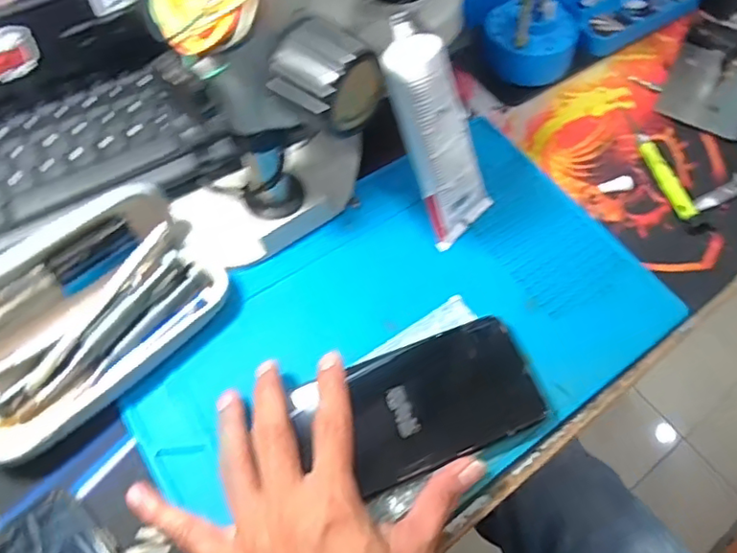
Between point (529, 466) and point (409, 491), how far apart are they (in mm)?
76

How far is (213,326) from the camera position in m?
0.400

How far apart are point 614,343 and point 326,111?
0.797 ft

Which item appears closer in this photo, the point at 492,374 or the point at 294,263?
the point at 492,374

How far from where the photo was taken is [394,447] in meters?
0.343

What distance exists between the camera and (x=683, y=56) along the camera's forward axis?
0.515m

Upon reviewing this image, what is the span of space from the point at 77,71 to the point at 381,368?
0.304 metres

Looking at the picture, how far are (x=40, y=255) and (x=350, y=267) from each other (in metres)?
0.185

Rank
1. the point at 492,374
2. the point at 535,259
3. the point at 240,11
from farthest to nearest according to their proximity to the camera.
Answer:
1. the point at 535,259
2. the point at 492,374
3. the point at 240,11

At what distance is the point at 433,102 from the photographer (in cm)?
35.3

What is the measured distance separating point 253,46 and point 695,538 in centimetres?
117.4

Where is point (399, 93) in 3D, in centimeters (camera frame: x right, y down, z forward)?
(2.0, -11.0, 35.1)

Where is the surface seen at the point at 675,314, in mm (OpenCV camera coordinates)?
(216, 27, 390)

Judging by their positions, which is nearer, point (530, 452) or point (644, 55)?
point (530, 452)

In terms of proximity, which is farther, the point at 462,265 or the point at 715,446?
the point at 715,446

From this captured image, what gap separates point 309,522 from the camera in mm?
296

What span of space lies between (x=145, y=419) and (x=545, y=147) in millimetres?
353

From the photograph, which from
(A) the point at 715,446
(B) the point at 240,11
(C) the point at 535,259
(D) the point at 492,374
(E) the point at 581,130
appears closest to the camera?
(B) the point at 240,11

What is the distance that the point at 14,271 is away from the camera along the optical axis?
355 mm

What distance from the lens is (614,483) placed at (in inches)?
20.06

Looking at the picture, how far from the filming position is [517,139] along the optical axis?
476 millimetres

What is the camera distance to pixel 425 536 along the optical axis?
310 millimetres

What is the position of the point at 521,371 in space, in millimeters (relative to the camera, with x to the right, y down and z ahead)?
(97, 60, 362)
